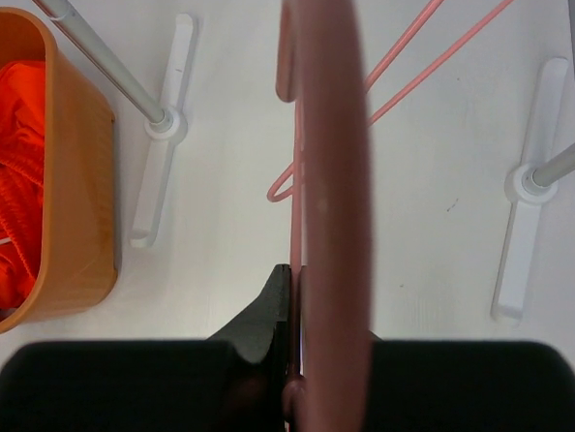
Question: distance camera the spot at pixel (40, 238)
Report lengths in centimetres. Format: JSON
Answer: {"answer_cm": 45.1}

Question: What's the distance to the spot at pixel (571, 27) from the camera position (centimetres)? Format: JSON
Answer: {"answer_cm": 54.6}

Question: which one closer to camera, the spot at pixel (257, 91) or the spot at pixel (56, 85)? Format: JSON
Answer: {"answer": "spot at pixel (56, 85)"}

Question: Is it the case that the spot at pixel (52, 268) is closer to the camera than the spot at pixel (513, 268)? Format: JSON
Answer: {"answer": true}

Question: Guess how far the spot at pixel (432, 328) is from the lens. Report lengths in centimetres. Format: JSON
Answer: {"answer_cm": 47.9}

